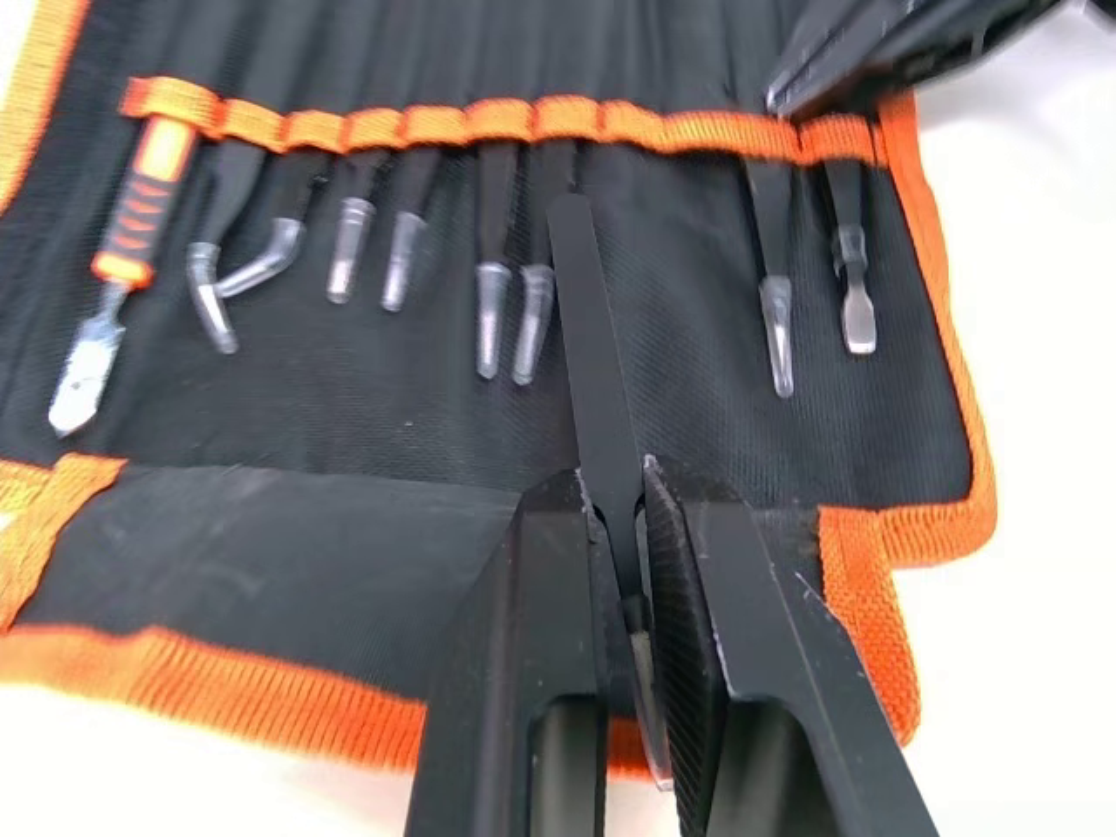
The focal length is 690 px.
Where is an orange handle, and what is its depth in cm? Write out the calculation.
Pixel: (145, 201)
Edge pixels: (121, 193), (171, 210)
Apparent span = sqrt((171 - 121)**2 + (210 - 193)**2) = 53 px
Real span ~ 1.2 cm
Depth = focal length * real span / apparent span = 690 * 1.2 / 53 = 15.6 cm
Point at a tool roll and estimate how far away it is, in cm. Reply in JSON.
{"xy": [246, 553], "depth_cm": 12.4}
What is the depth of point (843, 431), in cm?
13.8
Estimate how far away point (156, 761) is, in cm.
11.4
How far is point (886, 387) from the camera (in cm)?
13.9
